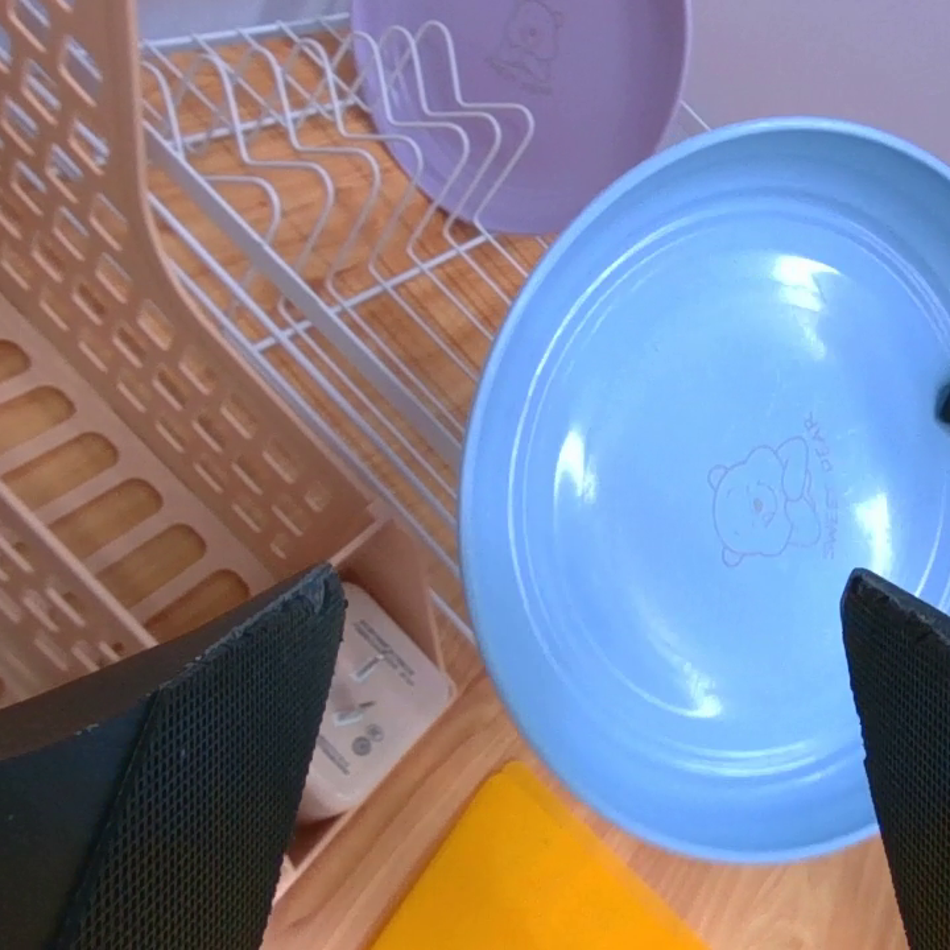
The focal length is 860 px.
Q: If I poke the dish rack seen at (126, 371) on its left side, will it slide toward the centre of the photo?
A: Yes.
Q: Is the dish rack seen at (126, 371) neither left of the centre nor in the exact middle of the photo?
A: No.
